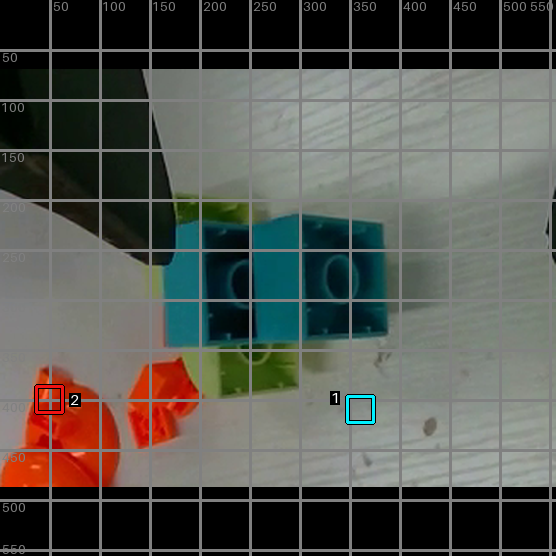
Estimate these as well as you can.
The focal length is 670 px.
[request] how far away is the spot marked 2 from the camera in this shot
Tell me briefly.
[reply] From the lens, the spot marked 2 is about 0.266 metres away.
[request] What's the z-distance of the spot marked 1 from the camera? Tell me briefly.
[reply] From where the picture was taken, the spot marked 1 is about 0.215 metres away.
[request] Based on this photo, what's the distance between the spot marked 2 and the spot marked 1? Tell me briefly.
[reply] The estimated distance from the spot marked 1 to the spot marked 2 is 0.127 metres.
